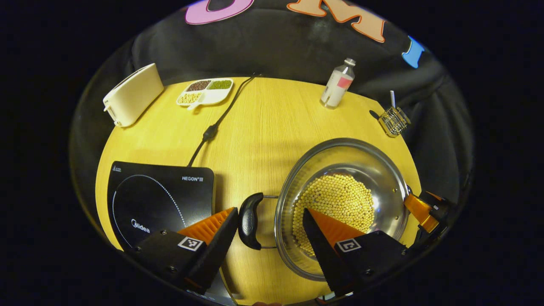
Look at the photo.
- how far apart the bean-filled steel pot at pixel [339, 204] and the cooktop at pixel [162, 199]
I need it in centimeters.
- 29.7 cm.
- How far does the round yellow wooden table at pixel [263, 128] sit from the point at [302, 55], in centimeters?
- 29.7 cm.
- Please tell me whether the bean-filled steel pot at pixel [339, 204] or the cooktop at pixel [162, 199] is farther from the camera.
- The bean-filled steel pot.
